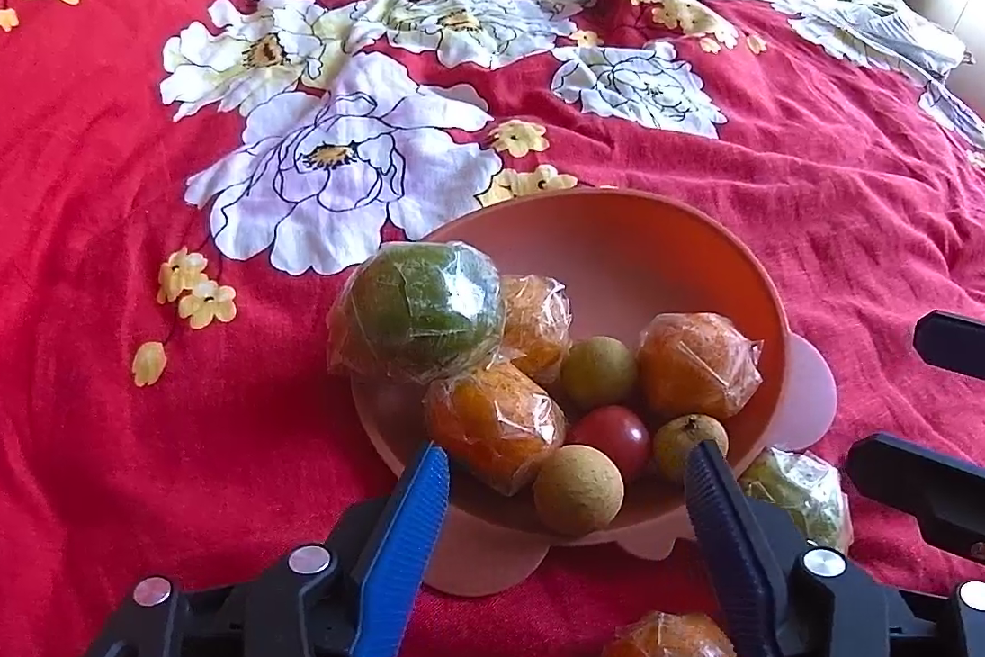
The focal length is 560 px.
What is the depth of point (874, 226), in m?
0.262
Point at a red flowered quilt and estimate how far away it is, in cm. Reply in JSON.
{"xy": [116, 179], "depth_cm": 21.2}
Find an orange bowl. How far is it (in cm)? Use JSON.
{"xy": [631, 256], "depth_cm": 22.3}
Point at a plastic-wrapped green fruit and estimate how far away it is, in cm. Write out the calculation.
Position in the image: (421, 313)
Endpoints: (416, 243), (416, 381)
Span in the image = 381 - 243 = 138 px
Real span: about 3.8 cm
Distance = focal length * real span / span in the image = 560 * 3.8 / 138 = 15.4 cm
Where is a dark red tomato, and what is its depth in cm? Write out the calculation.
Position in the image: (616, 431)
Endpoints: (584, 416), (649, 459)
Span in the image = sqrt((649 - 584)^2 + (459 - 416)^2) = 78 px
Real span: about 2.5 cm
Distance = focal length * real span / span in the image = 560 * 2.5 / 78 = 17.9 cm
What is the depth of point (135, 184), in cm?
21.3
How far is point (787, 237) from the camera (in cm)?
25.8
